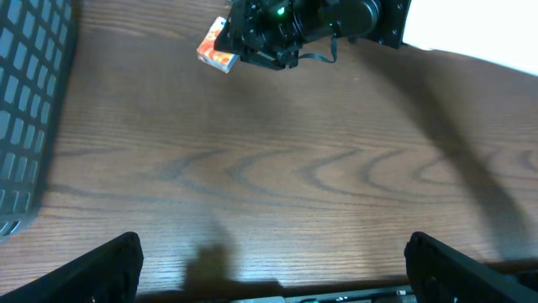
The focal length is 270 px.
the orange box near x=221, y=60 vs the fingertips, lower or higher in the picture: higher
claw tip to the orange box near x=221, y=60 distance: 36.5 cm
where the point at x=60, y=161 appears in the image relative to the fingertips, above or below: above
